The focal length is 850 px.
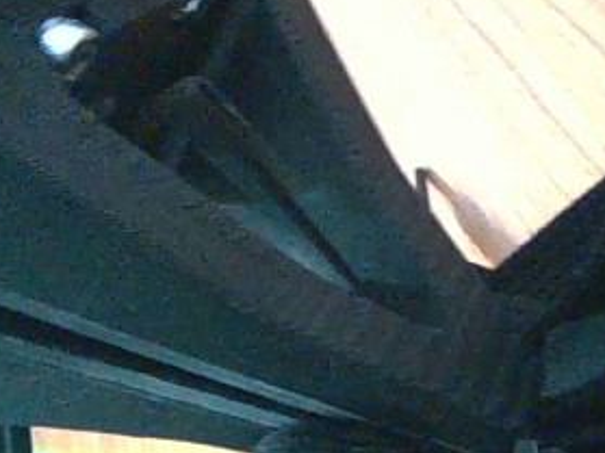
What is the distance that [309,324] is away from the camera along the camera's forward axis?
3.27 inches

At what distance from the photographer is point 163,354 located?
3.38 inches

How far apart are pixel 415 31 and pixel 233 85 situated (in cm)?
13.6

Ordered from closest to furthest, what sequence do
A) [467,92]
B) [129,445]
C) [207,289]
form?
1. [207,289]
2. [467,92]
3. [129,445]

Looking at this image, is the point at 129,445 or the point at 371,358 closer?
the point at 371,358

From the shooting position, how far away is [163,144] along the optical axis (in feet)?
0.35

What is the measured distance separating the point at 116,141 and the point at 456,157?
0.474 ft

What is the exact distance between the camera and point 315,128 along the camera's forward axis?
4.15 inches

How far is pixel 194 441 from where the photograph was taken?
97 millimetres

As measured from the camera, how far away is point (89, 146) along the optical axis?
2.98 inches

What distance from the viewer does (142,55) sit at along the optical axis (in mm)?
94

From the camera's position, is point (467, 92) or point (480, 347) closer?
point (480, 347)

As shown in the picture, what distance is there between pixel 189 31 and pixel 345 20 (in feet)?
0.57

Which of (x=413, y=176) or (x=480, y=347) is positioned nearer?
(x=480, y=347)

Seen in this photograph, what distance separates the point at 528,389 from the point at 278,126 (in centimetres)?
4.5

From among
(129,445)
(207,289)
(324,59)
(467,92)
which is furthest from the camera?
(129,445)

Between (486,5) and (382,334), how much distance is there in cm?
14.8

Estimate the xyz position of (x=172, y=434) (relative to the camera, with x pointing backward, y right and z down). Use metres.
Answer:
(-0.096, -0.014, 0.023)

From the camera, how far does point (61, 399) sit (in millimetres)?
94

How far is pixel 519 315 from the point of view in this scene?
0.10 m

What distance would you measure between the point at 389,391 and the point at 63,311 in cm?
3.2

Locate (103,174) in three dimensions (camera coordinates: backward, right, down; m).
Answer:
(-0.075, -0.017, -0.005)

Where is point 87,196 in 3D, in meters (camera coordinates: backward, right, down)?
(-0.074, -0.018, -0.003)
